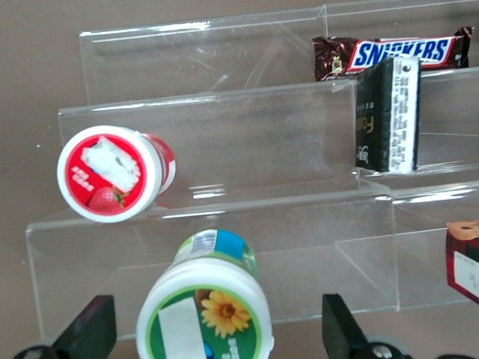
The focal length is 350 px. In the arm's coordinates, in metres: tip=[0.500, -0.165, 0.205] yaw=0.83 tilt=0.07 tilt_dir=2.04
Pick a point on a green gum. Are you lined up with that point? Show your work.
Green gum: at (206, 337)
Going straight down, the gripper lands at: (220, 299)
Offset right in the picture: about -0.005 m
Offset up in the picture: about -0.008 m
Picture right, in the arm's axes = (cos(yaw), sin(yaw)) = (cos(0.83), sin(0.83)) = (0.675, 0.738)
Picture up, in the arm's axes = (-sin(yaw), cos(yaw)) = (-0.738, 0.675)
Move = offset right * picture right + offset up * picture up = -0.005 * (0.675, 0.738) + (-0.008) * (-0.738, 0.675) = (0.003, -0.009) m
Goal = tip + move = (0.500, -0.165) + (0.003, -0.009) = (0.503, -0.174) m
Distance to move = sqrt(0.003^2 + (-0.009)^2) = 0.009 m
Lined up (within 0.02 m)? 0.009 < 0.02, so yes
